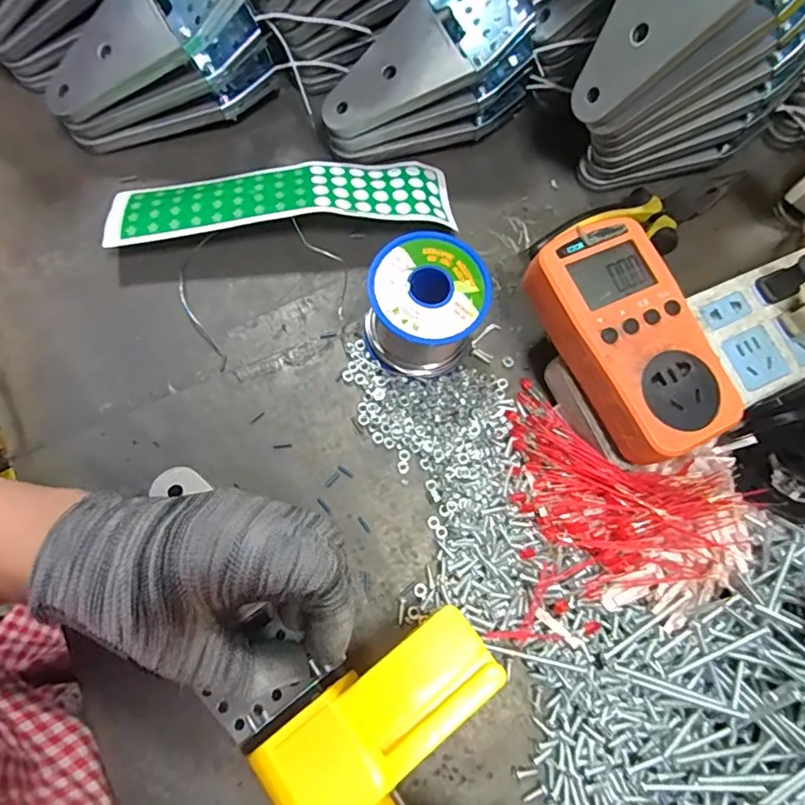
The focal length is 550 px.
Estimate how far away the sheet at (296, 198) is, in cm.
35.7
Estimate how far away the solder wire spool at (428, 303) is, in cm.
31.9
